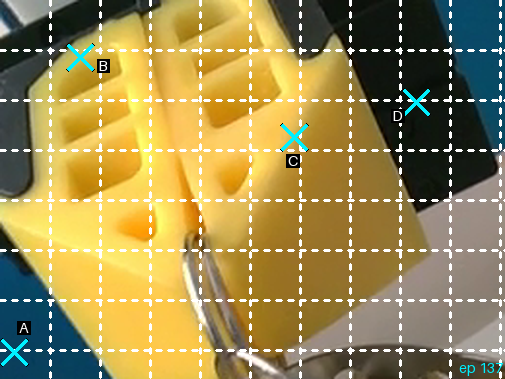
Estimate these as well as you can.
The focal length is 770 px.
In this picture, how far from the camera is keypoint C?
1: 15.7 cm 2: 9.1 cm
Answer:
2: 9.1 cm
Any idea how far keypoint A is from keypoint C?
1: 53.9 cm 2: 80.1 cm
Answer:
2: 80.1 cm
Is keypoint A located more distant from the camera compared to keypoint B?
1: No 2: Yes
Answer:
2: Yes
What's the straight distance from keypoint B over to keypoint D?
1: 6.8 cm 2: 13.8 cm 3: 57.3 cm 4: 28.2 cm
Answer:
1: 6.8 cm
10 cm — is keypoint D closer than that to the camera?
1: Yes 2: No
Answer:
2: No
